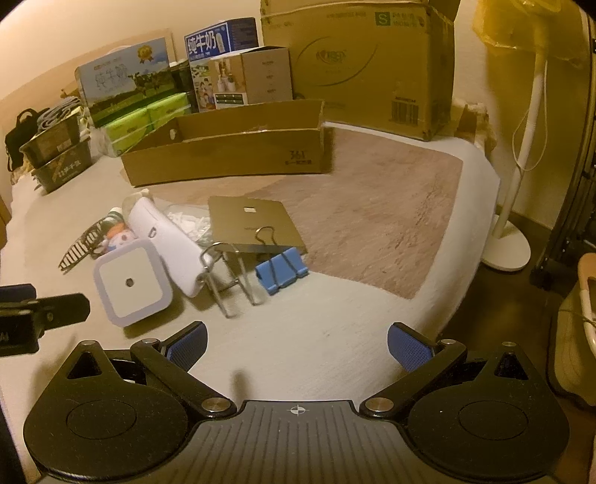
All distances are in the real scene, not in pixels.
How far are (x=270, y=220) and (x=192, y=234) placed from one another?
0.082 m

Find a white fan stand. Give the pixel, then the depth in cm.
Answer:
(510,238), 87.4 cm

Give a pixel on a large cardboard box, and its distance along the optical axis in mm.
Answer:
(358, 67), 440 mm

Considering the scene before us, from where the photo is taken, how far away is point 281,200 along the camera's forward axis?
0.342 meters

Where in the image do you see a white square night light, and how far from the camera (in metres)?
(130, 285), 0.206 metres

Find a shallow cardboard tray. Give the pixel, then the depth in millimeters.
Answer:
[227,158], 376 millimeters

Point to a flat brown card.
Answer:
(253, 223)

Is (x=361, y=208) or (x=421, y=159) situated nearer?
(x=361, y=208)

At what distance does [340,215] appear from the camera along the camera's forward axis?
1.011 feet

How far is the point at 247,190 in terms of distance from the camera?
368mm

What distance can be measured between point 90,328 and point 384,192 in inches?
14.73

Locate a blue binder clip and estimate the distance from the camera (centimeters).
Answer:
(281, 270), 23.8 centimeters

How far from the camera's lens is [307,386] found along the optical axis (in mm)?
174

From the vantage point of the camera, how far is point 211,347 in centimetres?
20.1

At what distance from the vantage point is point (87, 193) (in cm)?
45.5

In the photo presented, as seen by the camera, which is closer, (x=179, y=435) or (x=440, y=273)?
(x=179, y=435)

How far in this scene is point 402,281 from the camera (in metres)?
0.230

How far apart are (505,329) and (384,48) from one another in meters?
0.819

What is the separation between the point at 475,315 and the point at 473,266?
1.867 feet

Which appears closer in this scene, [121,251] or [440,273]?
[121,251]

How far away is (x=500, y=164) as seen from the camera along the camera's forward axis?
33.78 inches

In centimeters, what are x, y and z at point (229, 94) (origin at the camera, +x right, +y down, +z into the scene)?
(-15.1, -35.8, 52.1)

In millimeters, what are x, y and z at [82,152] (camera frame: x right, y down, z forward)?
(-600, -292, 560)
